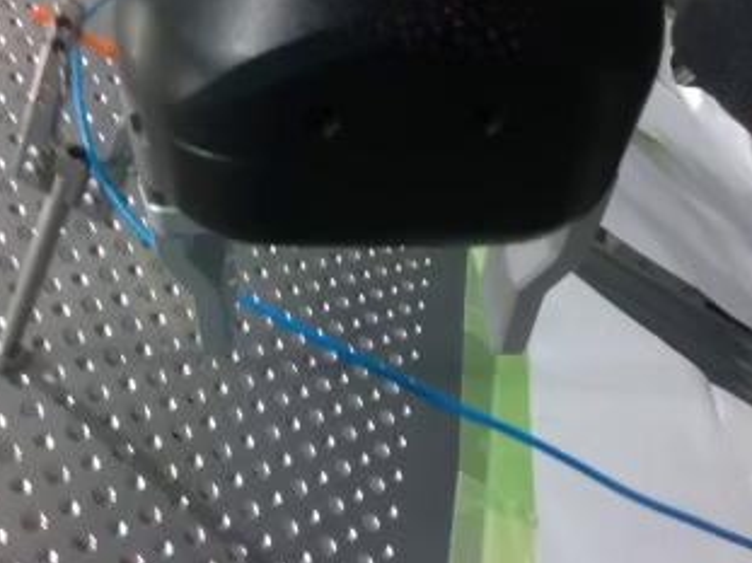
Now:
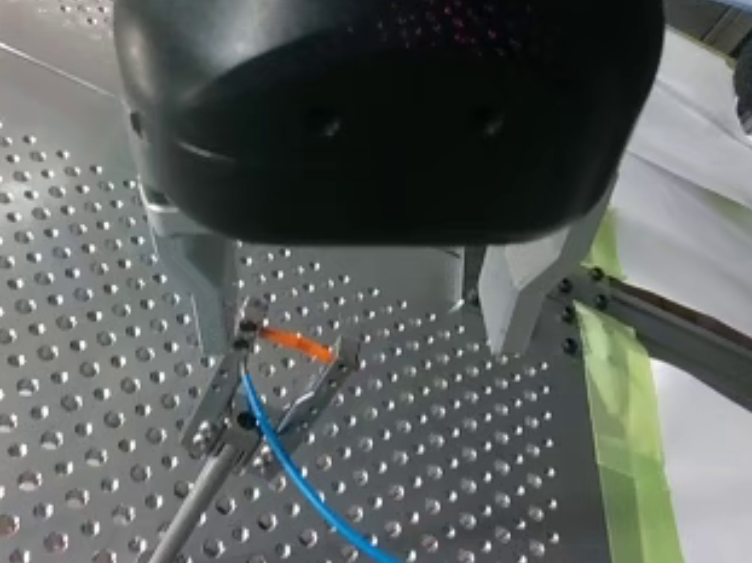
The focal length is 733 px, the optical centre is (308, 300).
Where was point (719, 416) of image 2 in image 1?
[594, 313]
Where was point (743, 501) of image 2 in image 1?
[603, 386]
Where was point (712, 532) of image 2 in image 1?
[567, 406]
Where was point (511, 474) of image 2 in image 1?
[384, 330]
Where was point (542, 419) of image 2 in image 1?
[423, 290]
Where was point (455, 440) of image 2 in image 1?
[335, 295]
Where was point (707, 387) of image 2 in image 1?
[587, 286]
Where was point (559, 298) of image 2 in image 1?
hidden
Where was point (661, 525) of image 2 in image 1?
[520, 393]
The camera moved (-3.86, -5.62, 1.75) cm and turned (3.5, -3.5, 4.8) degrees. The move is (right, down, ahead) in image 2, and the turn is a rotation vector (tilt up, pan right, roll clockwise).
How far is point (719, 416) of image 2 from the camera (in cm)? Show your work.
Same point in image 1: (594, 313)
Lens distortion: small
Without the rotation = (594, 313) rotated by (-3.5, 3.5, -4.8) degrees = (650, 332)
Parallax in y = 332 - 416 = -84 px
Pixels from centre = 332 - 300 = 32 px
Depth = (focal length · move down - pixels from centre · move ahead) / parallax = (733 · (-5.62) - 32 · 1.75) / (-84) = (-4119.46 - 56) / (-84) = -4175.46 / (-84) = 49.7 cm
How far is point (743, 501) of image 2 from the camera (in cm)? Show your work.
Same point in image 1: (603, 386)
Lens distortion: small
Without the rotation = (603, 386) rotated by (-3.5, 3.5, -4.8) degrees = (667, 407)
Parallax in y = 407 - 501 = -94 px
Pixels from centre = 407 - 300 = 107 px
Depth = (focal length · move down - pixels from centre · move ahead) / parallax = (733 · (-5.62) - 107 · 1.75) / (-94) = (-4119.46 - 187.25) / (-94) = -4306.71 / (-94) = 45.8 cm
